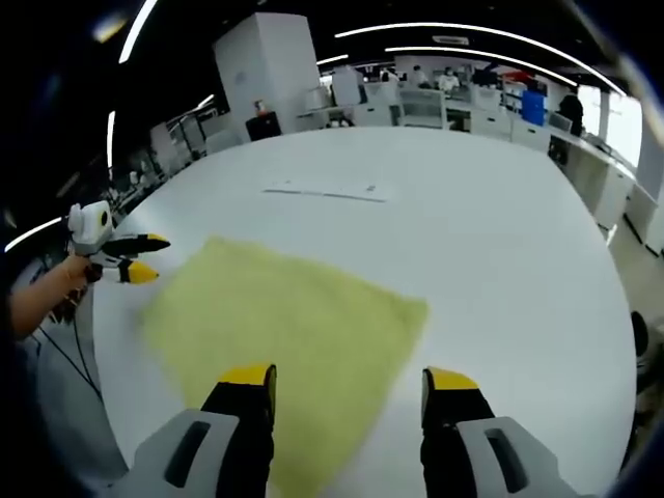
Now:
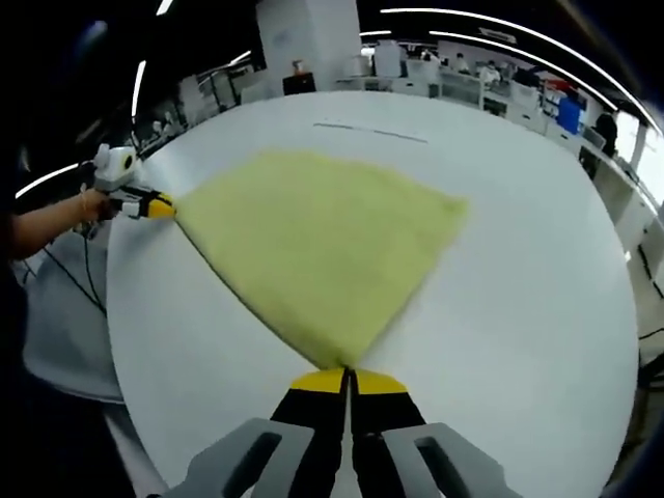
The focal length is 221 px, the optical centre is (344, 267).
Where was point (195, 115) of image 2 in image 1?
[168, 165]
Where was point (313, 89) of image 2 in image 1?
[278, 130]
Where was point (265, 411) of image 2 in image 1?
out of view
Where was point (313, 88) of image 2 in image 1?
[278, 129]
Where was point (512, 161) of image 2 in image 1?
[485, 199]
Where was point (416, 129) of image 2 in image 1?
[374, 180]
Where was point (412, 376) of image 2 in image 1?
out of view
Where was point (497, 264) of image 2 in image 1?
hidden
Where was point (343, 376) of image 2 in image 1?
out of view
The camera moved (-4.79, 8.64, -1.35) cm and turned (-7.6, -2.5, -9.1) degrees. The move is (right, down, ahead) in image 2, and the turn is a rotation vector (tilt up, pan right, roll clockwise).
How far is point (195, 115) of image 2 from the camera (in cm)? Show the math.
Match in image 1: (168, 165)
Lens distortion: too large to triangulate
Depth: about 340.8 cm
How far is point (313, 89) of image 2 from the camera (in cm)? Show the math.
Match in image 1: (278, 130)
Lens distortion: too large to triangulate
Depth: about 209.5 cm
